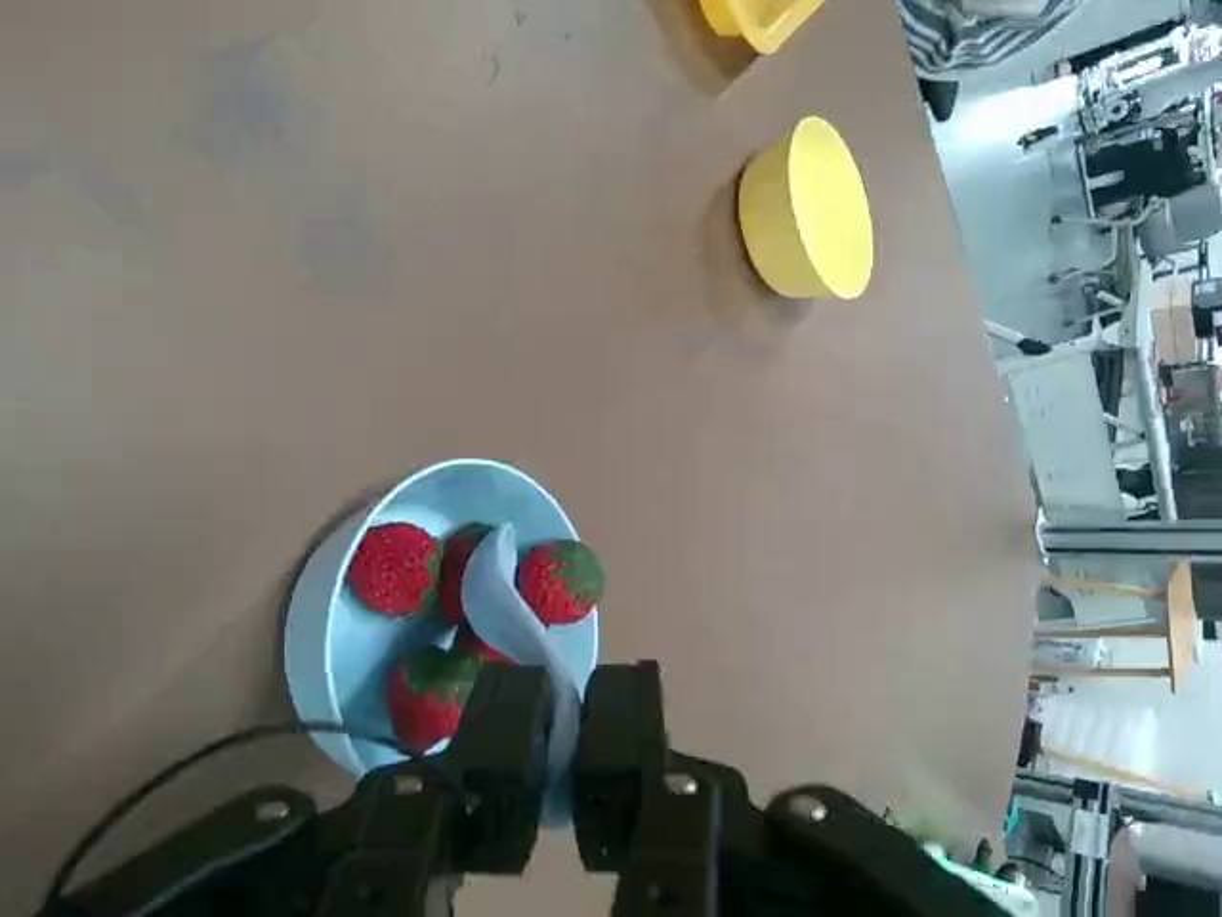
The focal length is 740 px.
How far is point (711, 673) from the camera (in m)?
0.427
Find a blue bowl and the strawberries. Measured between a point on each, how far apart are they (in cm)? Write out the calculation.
Blue bowl: at (327, 619), depth ≈ 21.4 cm
Strawberries: at (396, 566), depth ≈ 24.8 cm
Difference in the image plane ≈ 1.5 cm
Depth difference = 24.8 − 21.4 = 3.4 cm
Distance = √(difference in the image plane² + depth difference²) = √(1.5² + 3.4²) = 3.7 cm
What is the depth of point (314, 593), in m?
0.227
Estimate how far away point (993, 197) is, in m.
4.191
